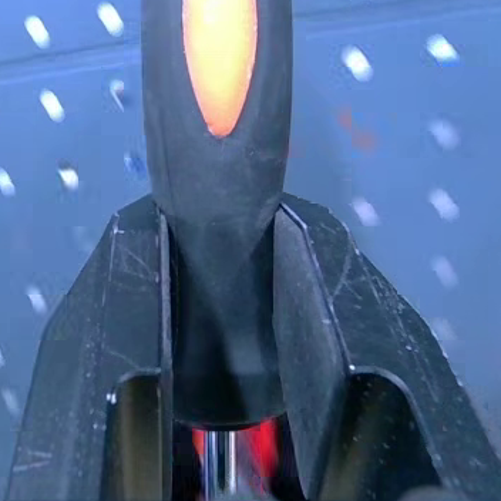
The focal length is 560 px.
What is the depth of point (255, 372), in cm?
8.6
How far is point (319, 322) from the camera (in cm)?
6.6
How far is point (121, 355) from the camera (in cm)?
6.2
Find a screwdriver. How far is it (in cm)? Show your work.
Position in the image: (214, 111)
Edges: (150, 172), (285, 172)
Size in the image = 285 - 150 = 135 px
True size ≈ 2.0 cm
Depth = focal length * true size / size in the image = 560 * 2.0 / 135 = 8.3 cm
